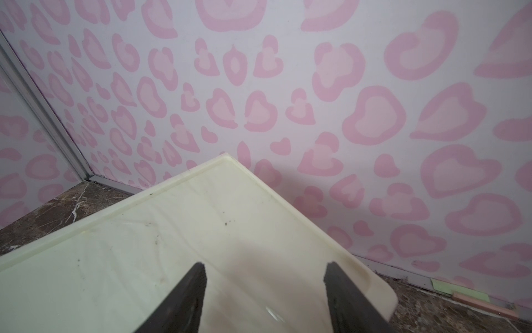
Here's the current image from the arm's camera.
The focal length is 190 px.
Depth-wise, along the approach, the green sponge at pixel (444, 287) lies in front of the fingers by 14 centimetres.
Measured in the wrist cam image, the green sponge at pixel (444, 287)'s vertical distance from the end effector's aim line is 22 centimetres down.
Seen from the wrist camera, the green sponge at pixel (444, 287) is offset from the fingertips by 30 centimetres to the right.
